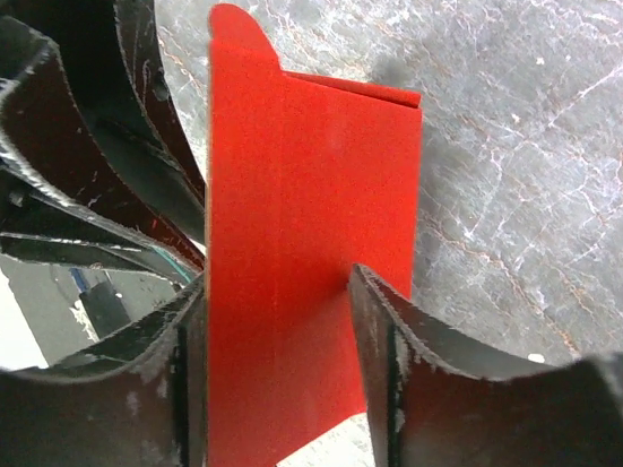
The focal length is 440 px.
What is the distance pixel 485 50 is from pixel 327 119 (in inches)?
4.41

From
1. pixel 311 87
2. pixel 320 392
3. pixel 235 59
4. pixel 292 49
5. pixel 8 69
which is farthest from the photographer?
pixel 292 49

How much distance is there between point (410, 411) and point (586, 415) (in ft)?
0.152

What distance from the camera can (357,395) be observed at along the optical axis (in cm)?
16.9

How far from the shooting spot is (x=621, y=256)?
19.7 cm

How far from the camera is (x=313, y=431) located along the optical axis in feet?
0.494

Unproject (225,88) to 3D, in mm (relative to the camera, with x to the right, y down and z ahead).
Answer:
(-21, -35, 106)

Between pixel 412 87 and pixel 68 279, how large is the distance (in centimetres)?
23.6

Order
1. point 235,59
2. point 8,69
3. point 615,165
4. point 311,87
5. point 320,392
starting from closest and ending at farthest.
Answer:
point 8,69
point 235,59
point 311,87
point 320,392
point 615,165

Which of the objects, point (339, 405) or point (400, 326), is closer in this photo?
point (400, 326)

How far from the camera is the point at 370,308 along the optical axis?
0.121 m

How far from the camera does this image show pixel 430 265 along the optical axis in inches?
8.62

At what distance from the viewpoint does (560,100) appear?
197 mm

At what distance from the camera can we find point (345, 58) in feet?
0.723

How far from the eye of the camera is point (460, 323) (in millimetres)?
218

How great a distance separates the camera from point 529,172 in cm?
20.3

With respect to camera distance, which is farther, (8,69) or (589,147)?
(589,147)

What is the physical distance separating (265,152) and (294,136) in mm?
12

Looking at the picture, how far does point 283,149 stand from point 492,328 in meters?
0.147

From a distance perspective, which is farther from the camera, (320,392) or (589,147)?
(589,147)

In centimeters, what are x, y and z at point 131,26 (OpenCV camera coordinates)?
(-4.7, -5.4, 11.1)

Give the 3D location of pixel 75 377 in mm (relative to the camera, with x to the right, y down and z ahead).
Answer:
(-34, 21, 62)

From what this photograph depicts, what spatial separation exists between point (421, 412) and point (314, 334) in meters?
0.069
